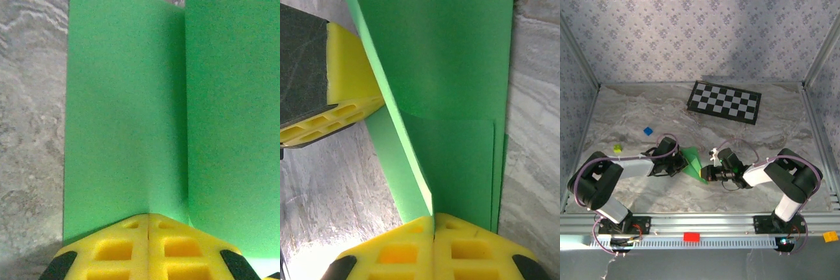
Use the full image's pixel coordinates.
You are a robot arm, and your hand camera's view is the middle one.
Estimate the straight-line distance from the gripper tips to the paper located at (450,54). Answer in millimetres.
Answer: roughly 64 mm
